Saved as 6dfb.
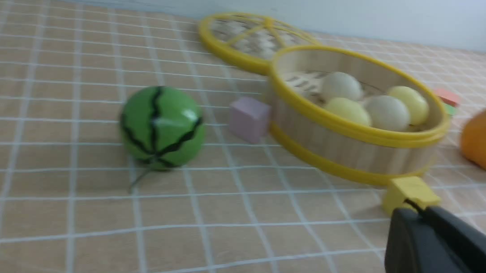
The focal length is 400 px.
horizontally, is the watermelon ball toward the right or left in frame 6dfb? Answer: left
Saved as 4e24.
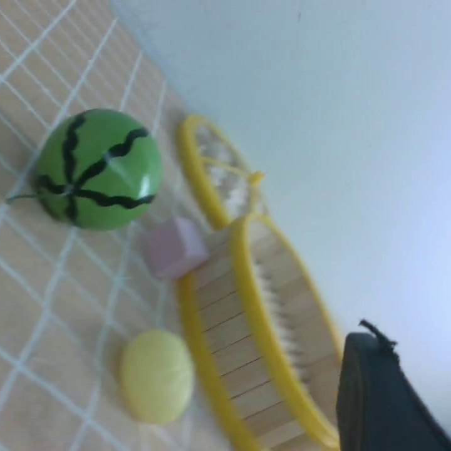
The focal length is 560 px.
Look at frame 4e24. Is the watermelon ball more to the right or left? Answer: left
